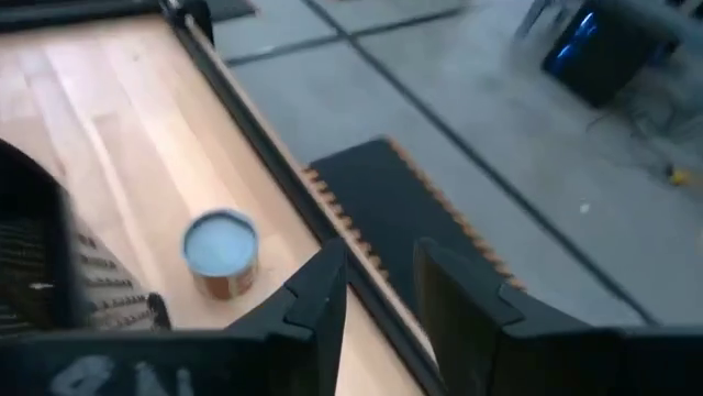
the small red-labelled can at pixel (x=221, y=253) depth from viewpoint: 30.5 centimetres
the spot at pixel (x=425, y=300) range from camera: 9.6 centimetres
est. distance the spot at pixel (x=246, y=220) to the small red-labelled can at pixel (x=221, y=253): 3.6 centimetres
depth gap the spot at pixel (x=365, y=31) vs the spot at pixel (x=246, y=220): 202.8 centimetres
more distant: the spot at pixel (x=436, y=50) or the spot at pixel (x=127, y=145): the spot at pixel (x=436, y=50)
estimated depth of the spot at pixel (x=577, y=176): 190.4 centimetres
